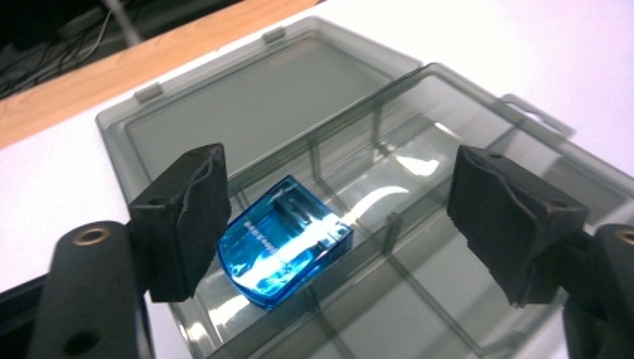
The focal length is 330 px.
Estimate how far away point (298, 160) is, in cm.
18.3
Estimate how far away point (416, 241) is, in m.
0.179
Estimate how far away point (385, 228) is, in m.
0.146
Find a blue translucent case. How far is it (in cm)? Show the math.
Position in the image: (287, 250)
Endpoints: (232, 285), (325, 205)
Apparent size = sqrt((325 - 232)^2 + (285 - 205)^2) = 123 px
Physical size: about 6.1 cm
Distance from the camera = focal length * physical size / apparent size = 330 * 6.1 / 123 = 16.4 cm
